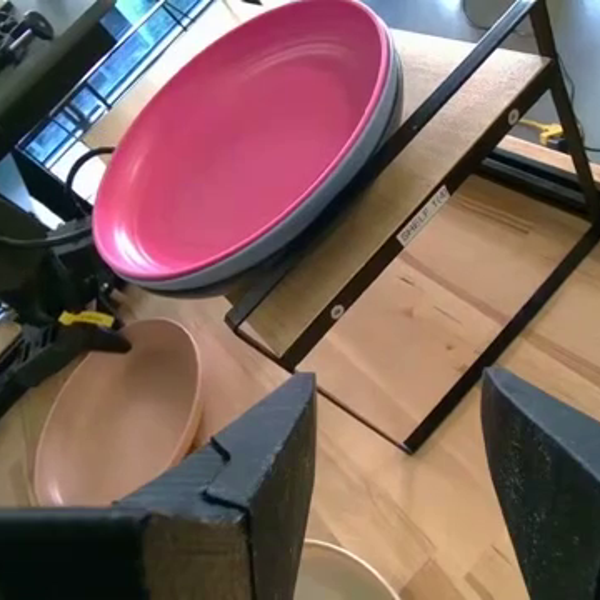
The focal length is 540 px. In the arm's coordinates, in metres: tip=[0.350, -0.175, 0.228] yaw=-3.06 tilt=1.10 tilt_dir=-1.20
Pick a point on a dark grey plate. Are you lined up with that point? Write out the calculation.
Dark grey plate: at (374, 137)
Spot straight below the gripper: (598, 586)
Offset right in the picture ≈ -0.023 m
Offset up in the picture ≈ 0.155 m
Picture right, in the arm's axes = (cos(yaw), sin(yaw)) = (cos(-3.06), sin(-3.06)) = (-0.997, -0.082)
Picture up, in the arm's axes = (-sin(yaw), cos(yaw)) = (0.082, -0.997)
Move = offset right * picture right + offset up * picture up = -0.023 * (-0.997, -0.082) + 0.155 * (0.082, -0.997) = (0.036, -0.153) m
New position = tip + move = (0.350, -0.175) + (0.036, -0.153) = (0.386, -0.328) m
Distance to move = sqrt(0.036^2 + (-0.153)^2) = 0.157 m
Lined up (within 0.02 m)? 0.157 >= 0.02, so no
